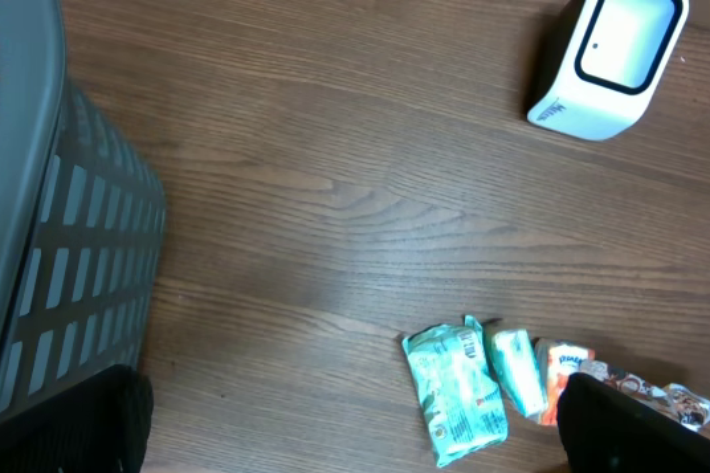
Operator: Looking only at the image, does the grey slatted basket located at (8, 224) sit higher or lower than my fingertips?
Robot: higher
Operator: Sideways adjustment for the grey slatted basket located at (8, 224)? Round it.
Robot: left 10 centimetres
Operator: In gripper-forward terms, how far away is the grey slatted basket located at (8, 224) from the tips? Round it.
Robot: 4 centimetres
